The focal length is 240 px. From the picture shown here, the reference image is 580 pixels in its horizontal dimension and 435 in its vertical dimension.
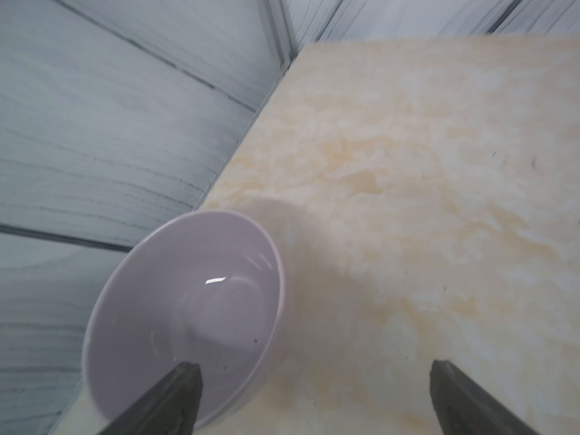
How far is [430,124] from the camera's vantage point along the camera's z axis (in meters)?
0.231

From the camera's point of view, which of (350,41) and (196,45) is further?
(350,41)

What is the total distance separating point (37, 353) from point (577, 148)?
479mm

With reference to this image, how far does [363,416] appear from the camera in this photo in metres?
0.134

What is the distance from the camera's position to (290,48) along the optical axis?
0.369m

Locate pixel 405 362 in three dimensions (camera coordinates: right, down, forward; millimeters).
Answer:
(70, 81, 141)

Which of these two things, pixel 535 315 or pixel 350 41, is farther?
pixel 350 41

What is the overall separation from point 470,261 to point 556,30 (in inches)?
11.16

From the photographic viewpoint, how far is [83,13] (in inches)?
8.26

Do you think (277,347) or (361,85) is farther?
(361,85)

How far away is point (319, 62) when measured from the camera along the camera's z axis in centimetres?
33.6

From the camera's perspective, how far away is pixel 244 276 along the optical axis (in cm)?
19.2

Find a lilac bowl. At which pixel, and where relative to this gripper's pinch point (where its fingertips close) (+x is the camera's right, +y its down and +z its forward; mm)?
(184,301), offset (-81, 6, 87)

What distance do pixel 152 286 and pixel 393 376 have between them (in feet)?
0.529

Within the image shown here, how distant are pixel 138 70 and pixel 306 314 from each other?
0.877 ft

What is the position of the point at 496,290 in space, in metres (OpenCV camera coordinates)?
(0.133, 0.044, 0.149)

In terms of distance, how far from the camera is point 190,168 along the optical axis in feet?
1.003

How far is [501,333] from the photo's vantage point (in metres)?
0.137
